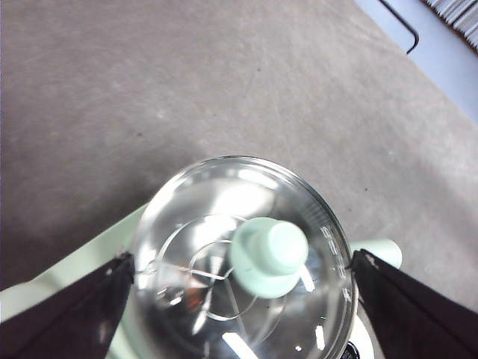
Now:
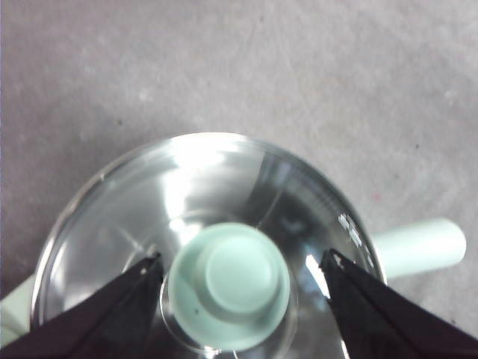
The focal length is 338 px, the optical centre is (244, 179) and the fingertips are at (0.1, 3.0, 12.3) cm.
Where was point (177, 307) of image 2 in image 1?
[235, 266]
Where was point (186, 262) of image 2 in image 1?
[243, 238]
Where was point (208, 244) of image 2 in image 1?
[263, 225]
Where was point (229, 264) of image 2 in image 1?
[281, 237]
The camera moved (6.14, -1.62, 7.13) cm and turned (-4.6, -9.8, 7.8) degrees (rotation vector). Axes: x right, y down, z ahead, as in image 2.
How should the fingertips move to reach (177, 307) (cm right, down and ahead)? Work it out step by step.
Match in image 1: (235, 266)
Lens distortion: small
With the camera's turn undone = (235, 266) rotated by (4.6, 9.8, -7.8) degrees = (303, 235)
Shift in x = 303 - 177 = 126 px
Pixels from centre = 303 - 244 = 59 px
Depth = (focal length * move right - pixels from centre * move ahead) / shift = (338 * 6.14 - 59 * 7.13) / 126 = (2075.32 - 420.67) / 126 = 1654.65 / 126 = 13.1 cm
Right of the camera = (x - centre x) * depth / focal length = (177 - 244) * 13.1 / 338 = -2.6 cm
Down from the camera = (y - centre y) * depth / focal length = (307 - 179) * 13.1 / 338 = 5.0 cm
From the fingertips = (right, down, depth) - fingertips = (-2.6, 5.0, 13.1) - (0.1, 3.0, 12.3) = (-2.7, 2.0, 0.8) cm
Would the fingertips close on that exact spot? no
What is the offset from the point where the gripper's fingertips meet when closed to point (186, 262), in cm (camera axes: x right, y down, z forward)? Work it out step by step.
Match in image 1: (243, 238)
Lens distortion: small
With the camera's turn undone = (243, 238) rotated by (4.6, 9.8, -7.8) degrees = (307, 207)
Shift in x = 307 - 186 = 121 px
Pixels from centre = 307 - 244 = 63 px
Depth = (focal length * move right - pixels from centre * move ahead) / shift = (338 * 6.14 - 63 * 7.13) / 121 = (2075.32 - 449.19) / 121 = 1626.13 / 121 = 13.4 cm
Right of the camera = (x - centre x) * depth / focal length = (186 - 244) * 13.4 / 338 = -2.3 cm
Down from the camera = (y - centre y) * depth / focal length = (262 - 179) * 13.4 / 338 = 3.3 cm
From the fingertips = (right, down, depth) - fingertips = (-2.3, 3.3, 13.4) - (0.1, 3.0, 12.3) = (-2.4, 0.3, 1.1) cm
Would the fingertips close on that exact spot? maybe
